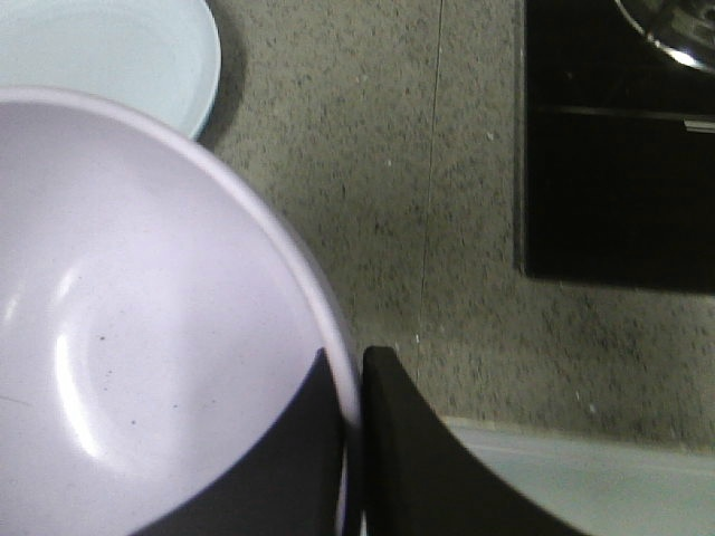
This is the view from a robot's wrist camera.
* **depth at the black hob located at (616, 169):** 362 mm
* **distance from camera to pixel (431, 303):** 339 mm
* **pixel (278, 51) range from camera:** 410 mm
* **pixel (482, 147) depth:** 375 mm
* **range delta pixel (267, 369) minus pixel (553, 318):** -192 mm
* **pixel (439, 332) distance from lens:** 332 mm
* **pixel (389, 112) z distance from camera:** 388 mm
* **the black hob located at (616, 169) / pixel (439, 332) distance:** 159 mm
